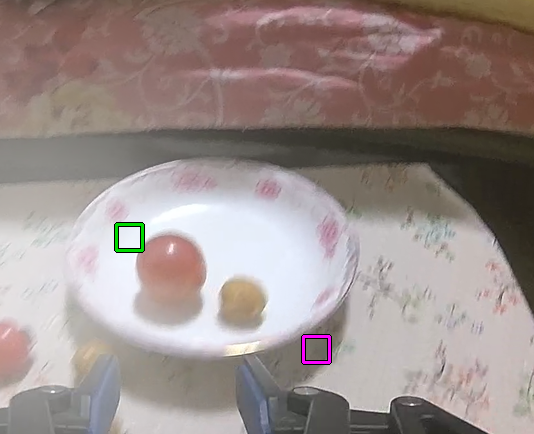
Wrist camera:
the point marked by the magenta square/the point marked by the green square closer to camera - The point marked by the magenta square
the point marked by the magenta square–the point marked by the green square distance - 0.150 m
